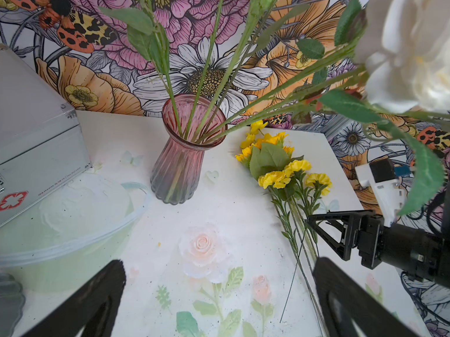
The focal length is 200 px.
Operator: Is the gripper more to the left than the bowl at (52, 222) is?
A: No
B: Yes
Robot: A
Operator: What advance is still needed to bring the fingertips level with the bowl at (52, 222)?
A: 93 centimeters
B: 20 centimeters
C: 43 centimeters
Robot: B
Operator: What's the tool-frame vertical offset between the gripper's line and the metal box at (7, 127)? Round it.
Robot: 1 centimeter up
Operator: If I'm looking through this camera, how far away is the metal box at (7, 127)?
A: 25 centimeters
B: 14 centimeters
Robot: A
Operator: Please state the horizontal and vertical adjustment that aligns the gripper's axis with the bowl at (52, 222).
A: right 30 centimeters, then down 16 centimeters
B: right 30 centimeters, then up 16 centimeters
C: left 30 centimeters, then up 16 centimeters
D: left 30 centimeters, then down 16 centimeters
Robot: D
